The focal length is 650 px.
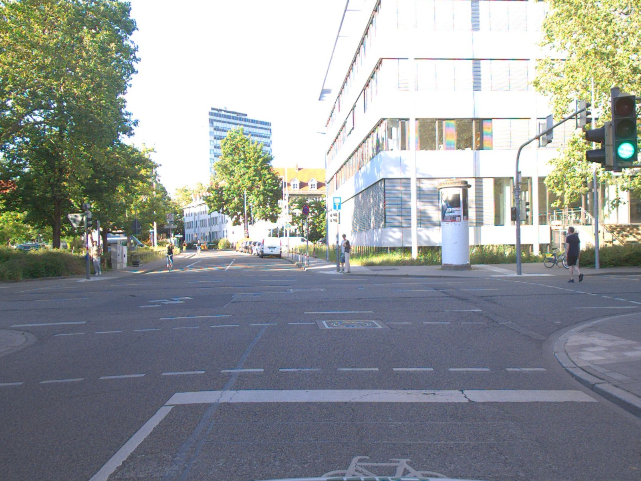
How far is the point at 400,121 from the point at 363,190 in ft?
24.6

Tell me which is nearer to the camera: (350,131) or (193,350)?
(193,350)

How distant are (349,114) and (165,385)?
5535cm

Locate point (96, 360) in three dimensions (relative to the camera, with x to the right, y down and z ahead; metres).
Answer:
(-3.13, 1.60, 9.18)

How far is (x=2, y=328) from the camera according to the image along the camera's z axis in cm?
1324

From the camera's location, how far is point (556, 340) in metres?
9.98

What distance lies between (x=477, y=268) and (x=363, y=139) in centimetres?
2202

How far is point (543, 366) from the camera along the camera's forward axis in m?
7.93

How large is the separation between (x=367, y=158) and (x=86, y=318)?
37.4 meters

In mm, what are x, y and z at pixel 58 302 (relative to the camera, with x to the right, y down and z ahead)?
(-7303, 1642, 18340)

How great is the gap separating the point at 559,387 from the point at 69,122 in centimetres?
3177

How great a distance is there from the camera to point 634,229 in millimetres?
38304

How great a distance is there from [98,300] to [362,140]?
35854mm

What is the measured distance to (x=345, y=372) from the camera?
767cm

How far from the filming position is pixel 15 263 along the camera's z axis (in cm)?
3112

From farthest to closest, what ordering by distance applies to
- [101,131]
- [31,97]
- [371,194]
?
[371,194] → [101,131] → [31,97]

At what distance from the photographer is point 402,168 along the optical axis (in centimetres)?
4210

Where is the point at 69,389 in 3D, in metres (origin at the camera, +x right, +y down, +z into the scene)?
(-2.80, 1.58, 7.33)

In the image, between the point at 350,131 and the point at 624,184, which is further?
the point at 350,131

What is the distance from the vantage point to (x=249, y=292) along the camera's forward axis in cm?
1937

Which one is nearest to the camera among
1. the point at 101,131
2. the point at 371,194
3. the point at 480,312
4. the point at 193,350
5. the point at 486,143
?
the point at 193,350

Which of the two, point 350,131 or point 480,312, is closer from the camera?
point 480,312

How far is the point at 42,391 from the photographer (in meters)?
7.34
